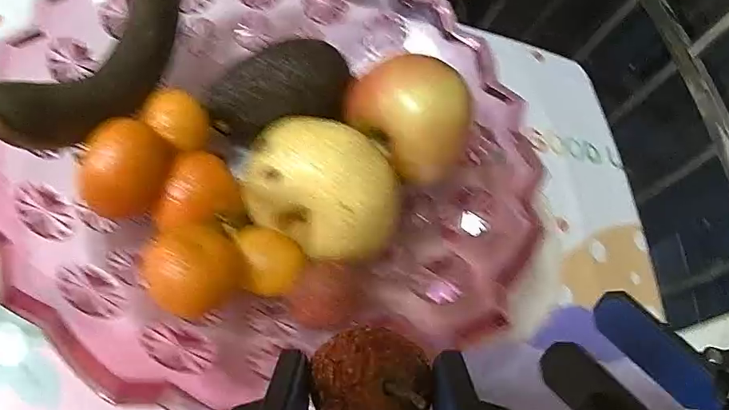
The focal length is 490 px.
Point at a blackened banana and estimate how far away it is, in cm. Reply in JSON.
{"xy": [101, 75], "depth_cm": 20.3}
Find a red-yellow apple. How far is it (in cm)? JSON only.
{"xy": [413, 108], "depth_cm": 21.8}
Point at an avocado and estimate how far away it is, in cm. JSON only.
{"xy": [279, 84], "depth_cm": 22.9}
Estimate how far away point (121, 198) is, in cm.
18.8
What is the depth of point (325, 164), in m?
0.20
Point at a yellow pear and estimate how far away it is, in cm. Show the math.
Position in the image: (326, 188)
Endpoints: (254, 143), (393, 233)
Span in pixels = √((393 − 254)² + (233 − 143)²) = 166 px
True span ≈ 7.3 cm
Depth = focal length × true span ÷ span in pixels = 490 × 7.3 ÷ 166 = 21.5 cm
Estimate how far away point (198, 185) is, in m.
0.21
